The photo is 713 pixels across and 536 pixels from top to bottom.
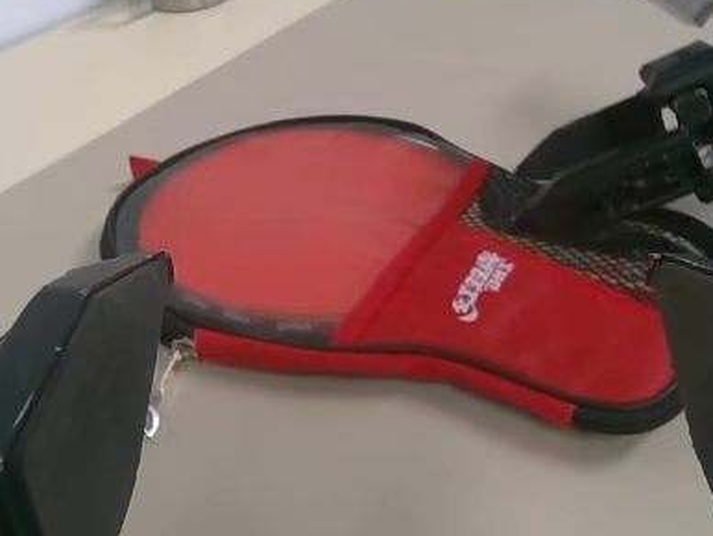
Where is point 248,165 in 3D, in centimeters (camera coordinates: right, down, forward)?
(-5.9, -5.6, 39.9)

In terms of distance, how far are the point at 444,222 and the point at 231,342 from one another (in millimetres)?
113

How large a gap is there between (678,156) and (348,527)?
0.185 meters

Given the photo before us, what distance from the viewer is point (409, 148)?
394 millimetres

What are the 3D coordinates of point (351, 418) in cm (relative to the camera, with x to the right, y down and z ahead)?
(-0.2, 5.4, 26.6)

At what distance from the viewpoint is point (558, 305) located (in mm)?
287

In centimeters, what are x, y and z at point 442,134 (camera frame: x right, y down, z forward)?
(5.0, -7.9, 42.4)

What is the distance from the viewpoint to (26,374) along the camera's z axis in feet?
0.215

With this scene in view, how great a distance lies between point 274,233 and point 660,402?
0.184 m

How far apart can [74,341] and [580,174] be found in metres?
0.265

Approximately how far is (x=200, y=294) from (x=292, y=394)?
0.069 meters

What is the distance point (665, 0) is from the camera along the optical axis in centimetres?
28.6

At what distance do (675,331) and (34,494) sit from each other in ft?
0.260

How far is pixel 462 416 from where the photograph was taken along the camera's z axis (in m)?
0.265

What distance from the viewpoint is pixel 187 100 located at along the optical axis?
50.9 cm

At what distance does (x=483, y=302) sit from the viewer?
11.54 inches

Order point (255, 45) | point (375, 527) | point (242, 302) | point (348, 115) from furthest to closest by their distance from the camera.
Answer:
point (255, 45) > point (348, 115) > point (242, 302) > point (375, 527)

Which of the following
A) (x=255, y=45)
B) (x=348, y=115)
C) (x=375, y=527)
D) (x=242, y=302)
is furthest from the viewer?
(x=255, y=45)

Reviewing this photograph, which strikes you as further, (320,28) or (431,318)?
(320,28)

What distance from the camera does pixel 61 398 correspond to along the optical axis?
67mm

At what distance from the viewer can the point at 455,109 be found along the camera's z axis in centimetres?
44.5

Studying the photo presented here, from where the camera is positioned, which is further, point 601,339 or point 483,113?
point 483,113

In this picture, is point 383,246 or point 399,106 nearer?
point 383,246
